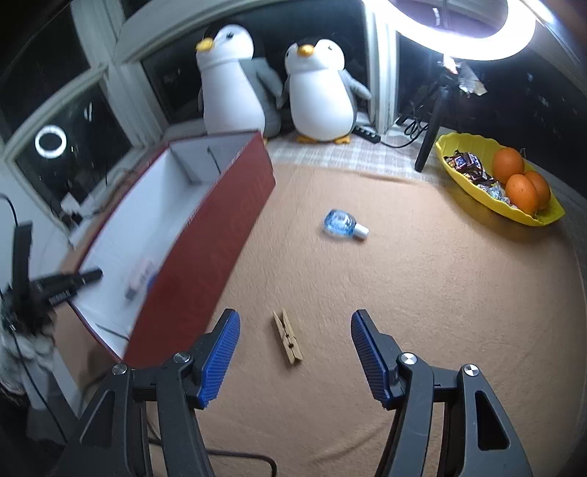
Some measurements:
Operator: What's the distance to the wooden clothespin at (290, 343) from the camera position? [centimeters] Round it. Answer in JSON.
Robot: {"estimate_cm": 21}
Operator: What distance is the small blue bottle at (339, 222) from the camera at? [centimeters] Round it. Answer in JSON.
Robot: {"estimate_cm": 28}
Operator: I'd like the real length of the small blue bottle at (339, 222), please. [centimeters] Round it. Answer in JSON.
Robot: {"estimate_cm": 5}
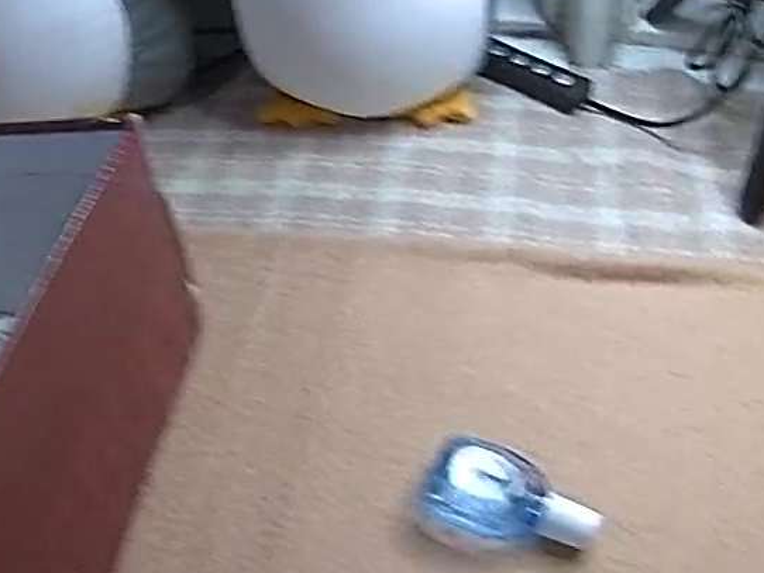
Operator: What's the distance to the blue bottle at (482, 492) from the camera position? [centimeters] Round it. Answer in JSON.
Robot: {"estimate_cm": 27}
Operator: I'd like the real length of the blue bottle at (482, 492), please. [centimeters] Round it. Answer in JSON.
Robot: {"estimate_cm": 6}
